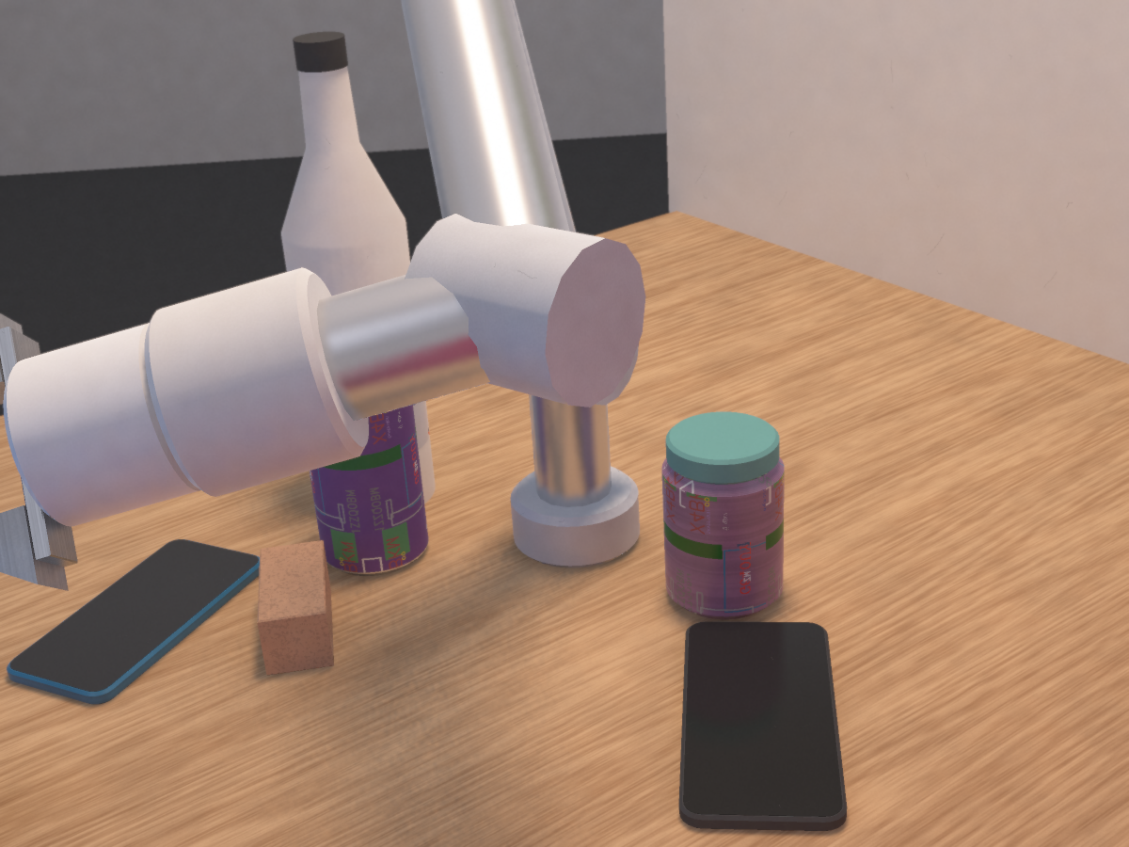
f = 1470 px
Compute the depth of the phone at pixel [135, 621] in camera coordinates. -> 84.6 centimetres
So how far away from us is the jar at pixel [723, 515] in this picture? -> 79.0 centimetres
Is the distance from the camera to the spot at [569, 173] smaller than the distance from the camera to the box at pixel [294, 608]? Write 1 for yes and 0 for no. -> 0
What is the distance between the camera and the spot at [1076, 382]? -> 107.1 centimetres
